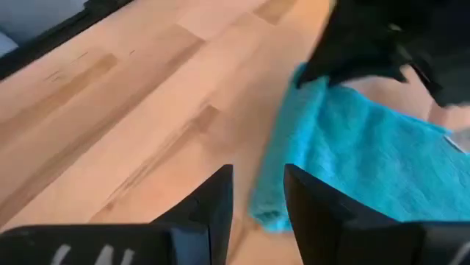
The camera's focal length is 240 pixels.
camera to the teal-blue microfiber towel at [382, 155] distance pls
[inches]
Answer: 7.8 inches
how far is the teal-blue microfiber towel at [382, 155] off the gripper centerline, left or right (inches)?
Answer: 4.3 inches right
